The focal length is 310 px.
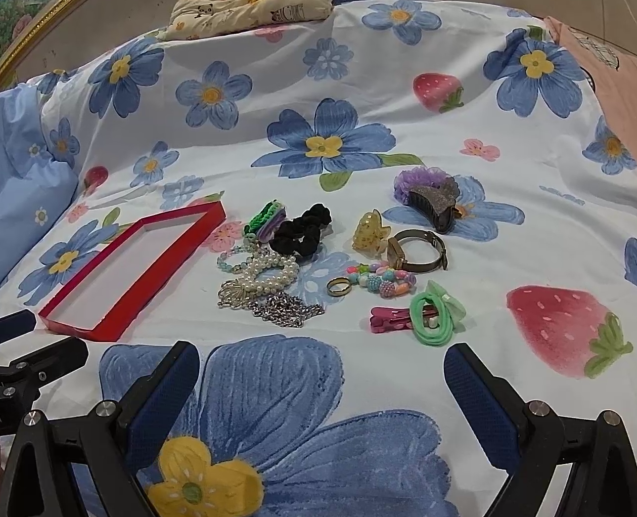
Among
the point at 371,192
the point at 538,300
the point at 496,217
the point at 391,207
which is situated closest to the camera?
the point at 538,300

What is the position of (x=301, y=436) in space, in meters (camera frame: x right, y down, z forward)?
(-0.010, 0.106, 0.159)

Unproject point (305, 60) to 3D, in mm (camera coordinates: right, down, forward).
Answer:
(-29, -447, 583)

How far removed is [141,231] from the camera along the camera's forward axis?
0.518 metres

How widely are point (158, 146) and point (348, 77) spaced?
49.8 centimetres

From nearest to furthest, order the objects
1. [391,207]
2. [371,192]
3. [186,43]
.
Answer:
[391,207]
[371,192]
[186,43]

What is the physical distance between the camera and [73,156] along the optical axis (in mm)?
684

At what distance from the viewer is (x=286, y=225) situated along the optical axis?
357 mm

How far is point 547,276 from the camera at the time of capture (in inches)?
9.14

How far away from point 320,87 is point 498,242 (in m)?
0.519

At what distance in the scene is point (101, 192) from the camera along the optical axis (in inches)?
26.32

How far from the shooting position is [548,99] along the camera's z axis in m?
0.427

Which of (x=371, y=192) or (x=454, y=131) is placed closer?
(x=371, y=192)

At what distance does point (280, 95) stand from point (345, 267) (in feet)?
1.628

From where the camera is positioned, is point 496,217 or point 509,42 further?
point 509,42

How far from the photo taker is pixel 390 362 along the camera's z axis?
0.189 m

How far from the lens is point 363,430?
155mm

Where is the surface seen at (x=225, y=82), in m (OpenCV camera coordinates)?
(-0.216, -0.405, 0.596)

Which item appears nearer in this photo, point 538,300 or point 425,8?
point 538,300

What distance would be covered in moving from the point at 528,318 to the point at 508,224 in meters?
0.155

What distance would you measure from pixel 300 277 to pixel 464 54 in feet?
2.054

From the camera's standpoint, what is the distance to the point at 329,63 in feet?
1.910

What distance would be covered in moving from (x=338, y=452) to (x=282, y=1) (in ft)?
2.599
